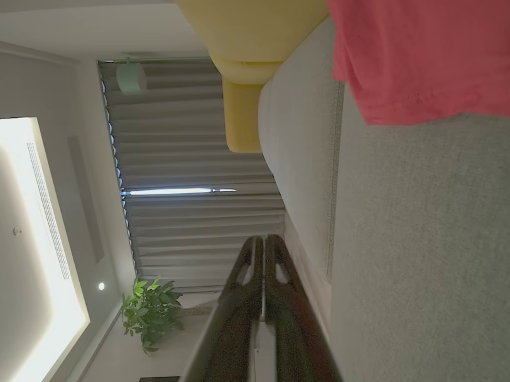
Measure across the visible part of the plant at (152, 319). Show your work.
Actual size ≈ 71.2 cm
Opposite edges: (149, 285), (155, 350)
Size in the image = √((155 − 149)² + (350 − 285)²) = 65 px
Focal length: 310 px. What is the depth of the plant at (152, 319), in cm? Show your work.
Distance from the camera = focal length × actual size / size in the image = 310 × 71.2 / 65 = 339.6 cm
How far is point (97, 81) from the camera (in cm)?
328.8
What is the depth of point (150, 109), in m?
3.447
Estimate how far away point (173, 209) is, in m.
3.859
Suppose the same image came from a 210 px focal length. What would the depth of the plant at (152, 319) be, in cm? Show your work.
Distance from the camera = focal length × actual size / size in the image = 210 × 71.2 / 65 = 230.0 cm
